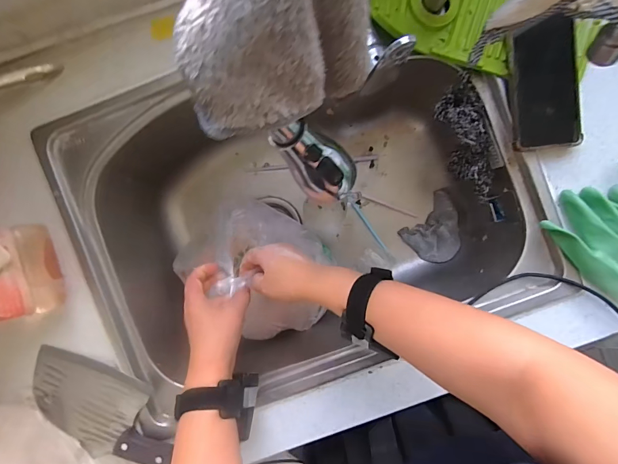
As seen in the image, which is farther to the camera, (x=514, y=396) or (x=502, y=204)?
(x=502, y=204)

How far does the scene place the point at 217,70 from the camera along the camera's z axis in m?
0.154

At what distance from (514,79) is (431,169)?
22.0cm

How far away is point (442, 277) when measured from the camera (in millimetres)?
571

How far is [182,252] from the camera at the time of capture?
60.2 cm

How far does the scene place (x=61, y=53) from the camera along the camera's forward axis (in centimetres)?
44.9

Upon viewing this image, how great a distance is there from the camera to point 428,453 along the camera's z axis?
0.375 meters

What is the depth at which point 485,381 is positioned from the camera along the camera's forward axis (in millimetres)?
272

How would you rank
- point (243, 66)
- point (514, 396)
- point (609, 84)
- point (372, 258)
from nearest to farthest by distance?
point (243, 66)
point (514, 396)
point (609, 84)
point (372, 258)

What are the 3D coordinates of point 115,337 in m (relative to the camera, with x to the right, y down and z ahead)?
(-0.247, 0.134, 0.470)

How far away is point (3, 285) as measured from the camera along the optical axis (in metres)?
0.391

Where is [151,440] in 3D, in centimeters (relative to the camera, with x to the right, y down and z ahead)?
(-19.9, 26.2, 46.5)

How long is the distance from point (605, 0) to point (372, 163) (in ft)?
1.424

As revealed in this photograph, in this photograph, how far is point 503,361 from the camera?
25.8 centimetres

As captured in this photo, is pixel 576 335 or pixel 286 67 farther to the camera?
pixel 576 335

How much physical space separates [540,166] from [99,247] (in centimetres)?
56.2

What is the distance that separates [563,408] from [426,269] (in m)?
0.411

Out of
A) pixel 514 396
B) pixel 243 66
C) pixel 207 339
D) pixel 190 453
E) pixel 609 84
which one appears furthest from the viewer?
pixel 609 84

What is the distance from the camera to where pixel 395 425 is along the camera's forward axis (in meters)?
0.449

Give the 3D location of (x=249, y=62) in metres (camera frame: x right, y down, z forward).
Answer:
(-0.025, -0.070, 0.153)

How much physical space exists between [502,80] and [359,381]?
1.332ft

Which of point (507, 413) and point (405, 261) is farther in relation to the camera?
point (405, 261)

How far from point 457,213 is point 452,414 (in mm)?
319
